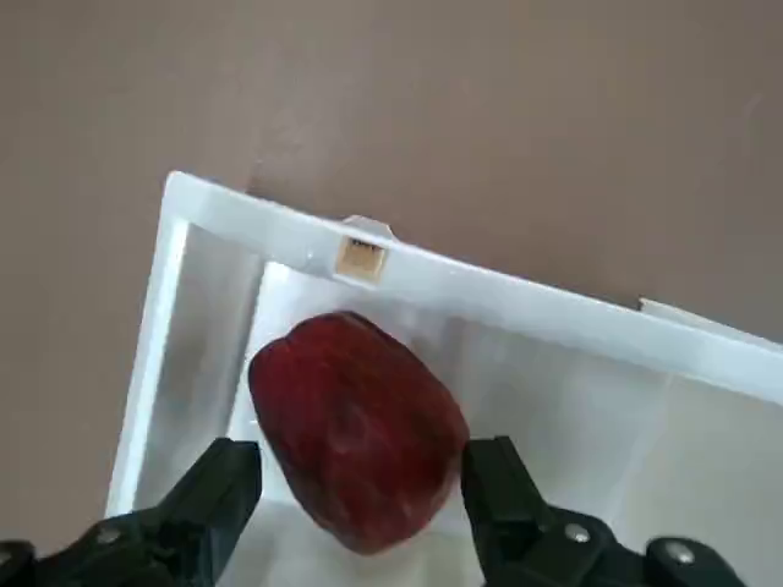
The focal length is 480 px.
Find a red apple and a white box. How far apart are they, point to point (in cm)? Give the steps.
Red apple: at (357, 422), depth ~ 14.2 cm
White box: at (489, 292), depth ~ 9.9 cm
Gap in the image plane ~ 4.9 cm
Depth gap = 14.2 - 9.9 = 4.3 cm
Distance = sqrt(gap in the image plane**2 + depth gap**2) = sqrt(4.9**2 + 4.3**2) = 6.5 cm
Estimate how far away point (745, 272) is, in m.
0.216
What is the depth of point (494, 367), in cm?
21.8
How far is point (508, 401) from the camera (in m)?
0.222
